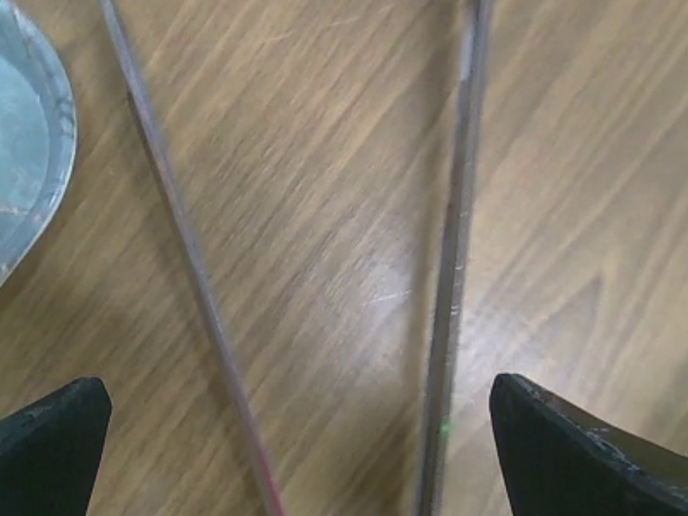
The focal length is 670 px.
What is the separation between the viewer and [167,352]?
0.187 m

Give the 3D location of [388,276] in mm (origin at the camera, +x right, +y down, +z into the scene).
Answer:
(13, 6, 199)

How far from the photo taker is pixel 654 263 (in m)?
0.209

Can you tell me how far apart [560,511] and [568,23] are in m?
0.161

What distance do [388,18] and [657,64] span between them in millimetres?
86

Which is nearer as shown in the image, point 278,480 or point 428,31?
point 278,480

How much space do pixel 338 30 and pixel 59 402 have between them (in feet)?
0.458

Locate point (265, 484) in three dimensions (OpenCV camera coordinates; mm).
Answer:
(-22, 64, 185)

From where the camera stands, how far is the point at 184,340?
7.43 inches

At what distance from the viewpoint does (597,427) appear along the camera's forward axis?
4.35 inches

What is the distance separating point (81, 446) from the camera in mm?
131

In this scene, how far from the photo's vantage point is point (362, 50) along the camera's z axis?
20.9 centimetres

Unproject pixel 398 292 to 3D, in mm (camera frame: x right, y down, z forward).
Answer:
(16, 10, 199)

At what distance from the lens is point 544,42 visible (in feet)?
0.711

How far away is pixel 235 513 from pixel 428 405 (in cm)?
6.3

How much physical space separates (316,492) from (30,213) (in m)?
0.113

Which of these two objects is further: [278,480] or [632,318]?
[632,318]

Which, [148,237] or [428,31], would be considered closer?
[148,237]

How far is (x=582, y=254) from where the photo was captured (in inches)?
8.15

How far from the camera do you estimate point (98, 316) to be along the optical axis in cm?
18.7

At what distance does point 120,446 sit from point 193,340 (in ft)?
0.118
